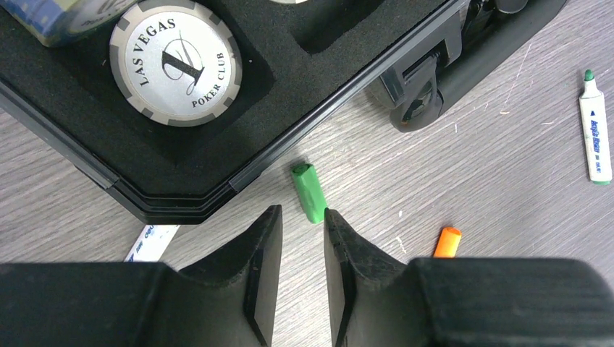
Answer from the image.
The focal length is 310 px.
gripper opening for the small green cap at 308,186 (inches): 0.5
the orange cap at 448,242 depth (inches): 8.5
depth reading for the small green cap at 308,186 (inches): 6.2
